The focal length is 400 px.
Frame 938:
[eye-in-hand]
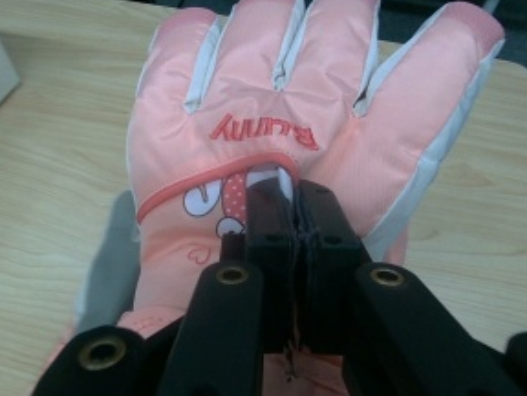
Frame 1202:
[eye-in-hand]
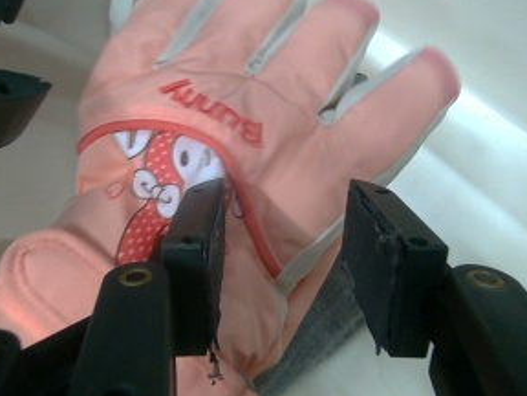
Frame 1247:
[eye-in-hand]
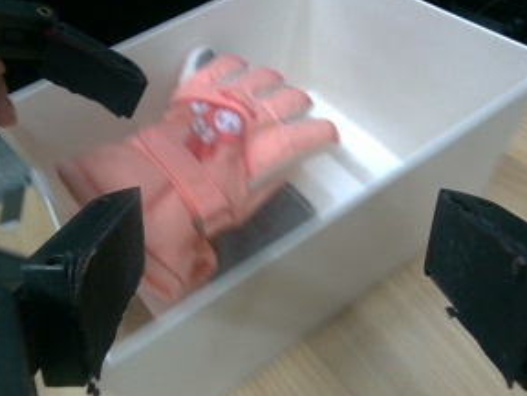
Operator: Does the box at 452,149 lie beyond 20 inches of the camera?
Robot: No.
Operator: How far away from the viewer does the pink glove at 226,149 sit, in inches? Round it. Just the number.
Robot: 10
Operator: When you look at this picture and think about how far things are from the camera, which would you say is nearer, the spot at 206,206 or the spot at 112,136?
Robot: spot at 206,206
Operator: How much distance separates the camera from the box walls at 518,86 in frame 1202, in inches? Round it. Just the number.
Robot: 8
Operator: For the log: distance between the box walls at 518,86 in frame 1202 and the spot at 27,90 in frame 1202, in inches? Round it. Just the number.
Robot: 9
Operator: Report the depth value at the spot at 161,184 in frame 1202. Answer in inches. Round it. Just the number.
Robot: 4
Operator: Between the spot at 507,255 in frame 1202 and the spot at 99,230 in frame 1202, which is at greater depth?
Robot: spot at 507,255 in frame 1202
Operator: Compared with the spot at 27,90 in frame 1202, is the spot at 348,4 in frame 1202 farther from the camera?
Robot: Yes.
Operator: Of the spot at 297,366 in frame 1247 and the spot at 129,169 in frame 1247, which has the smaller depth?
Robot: spot at 129,169 in frame 1247
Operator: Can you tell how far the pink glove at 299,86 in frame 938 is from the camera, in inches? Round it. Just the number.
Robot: 6
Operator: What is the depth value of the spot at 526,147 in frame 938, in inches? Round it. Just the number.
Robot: 15
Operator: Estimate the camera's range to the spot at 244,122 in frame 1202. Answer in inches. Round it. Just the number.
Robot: 4
